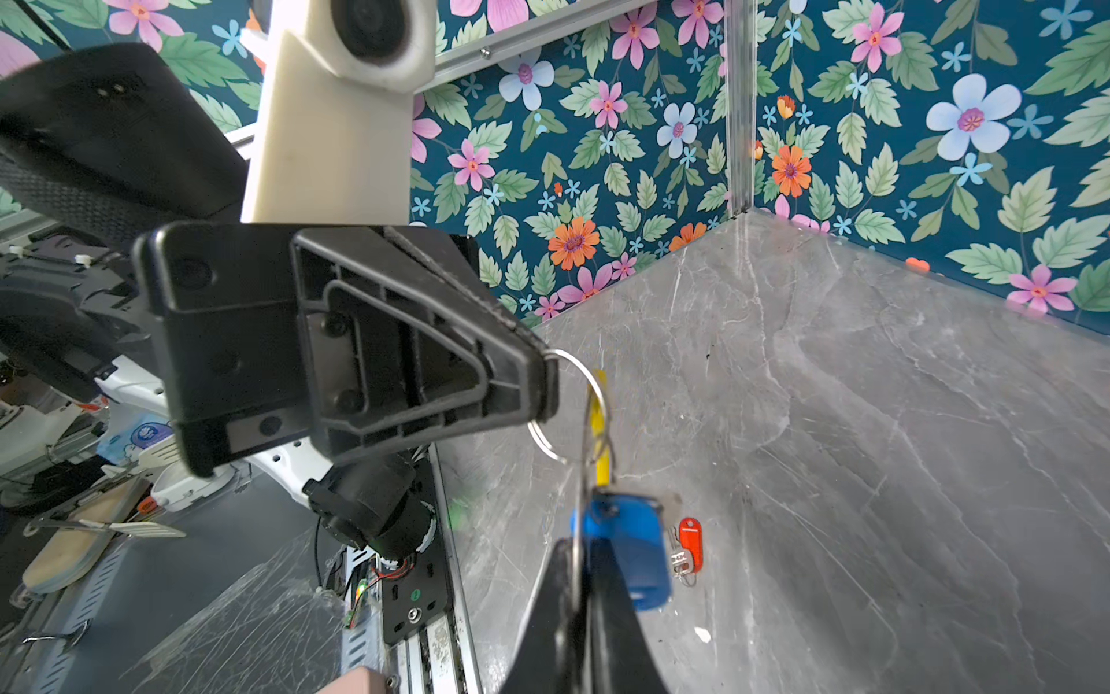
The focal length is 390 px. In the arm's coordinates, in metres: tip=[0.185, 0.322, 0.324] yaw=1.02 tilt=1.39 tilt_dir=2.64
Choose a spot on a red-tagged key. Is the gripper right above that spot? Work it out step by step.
Red-tagged key: at (688, 528)
Going straight down, the gripper lands: below the picture
Offset right in the picture ≈ 0.031 m
Offset up in the picture ≈ 0.152 m
Picture right, in the arm's axes = (cos(yaw), sin(yaw)) = (cos(1.02), sin(1.02)) = (0.523, 0.852)
Picture up, in the arm's axes = (-sin(yaw), cos(yaw)) = (-0.852, 0.523)
Move = offset right × picture right + offset up × picture up = 0.031 × (0.523, 0.852) + 0.152 × (-0.852, 0.523) = (-0.113, 0.106) m
Target = tip + move = (0.185, 0.322) + (-0.113, 0.106) = (0.072, 0.428) m
Distance to move = √((-0.113)² + 0.106²) = 0.155 m
Lined up (within 0.02 m)? 0.155 ≥ 0.02, so no
